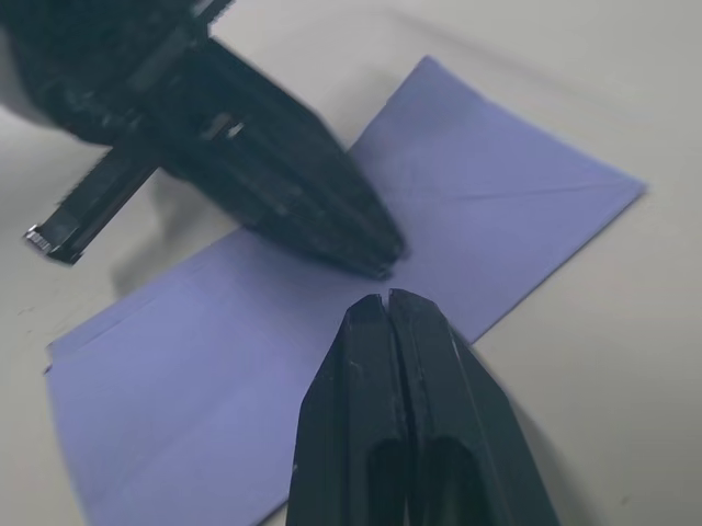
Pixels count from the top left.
Operator: What's the straight distance from the point at (387, 138) over to the point at (191, 127), in m? Round it. Format: JSON
Robot: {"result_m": 0.06}
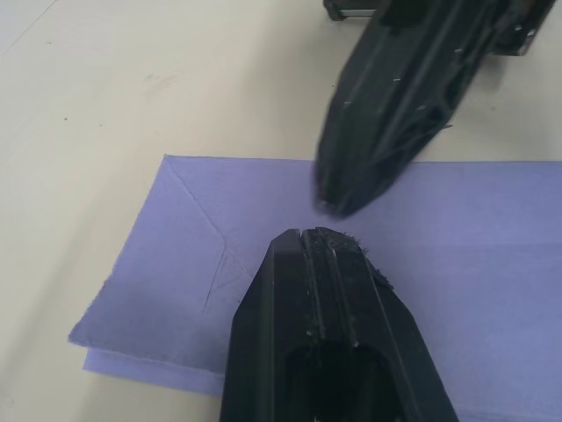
Operator: What's the straight distance from the point at (371, 212) over to the paper at (492, 229), in m? Round it. Format: JSON
Robot: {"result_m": 0.03}
